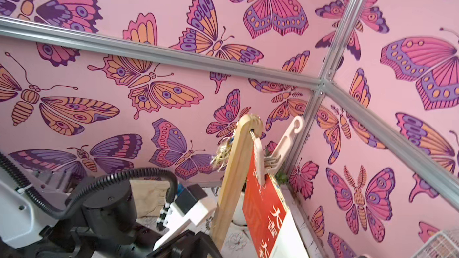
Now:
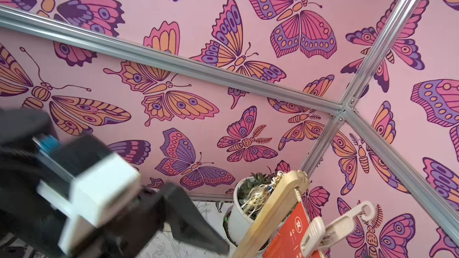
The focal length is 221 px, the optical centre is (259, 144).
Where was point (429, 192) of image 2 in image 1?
[402, 142]
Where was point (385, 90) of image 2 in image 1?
[358, 58]
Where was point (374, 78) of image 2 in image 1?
[347, 48]
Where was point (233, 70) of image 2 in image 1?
[212, 55]
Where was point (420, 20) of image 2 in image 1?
out of view
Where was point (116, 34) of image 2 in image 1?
[96, 31]
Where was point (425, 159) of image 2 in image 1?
[397, 114]
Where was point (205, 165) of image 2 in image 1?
[197, 153]
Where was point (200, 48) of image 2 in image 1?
[178, 37]
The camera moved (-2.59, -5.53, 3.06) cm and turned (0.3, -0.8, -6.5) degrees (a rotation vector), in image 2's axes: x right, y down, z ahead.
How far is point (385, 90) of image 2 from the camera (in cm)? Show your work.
Match in image 1: (358, 58)
Lens distortion: small, but non-square pixels can throw off triangulation
Depth ≈ 59.1 cm
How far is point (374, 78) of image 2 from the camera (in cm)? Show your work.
Match in image 1: (347, 48)
Lens distortion: small, but non-square pixels can throw off triangulation
Depth ≈ 62.5 cm
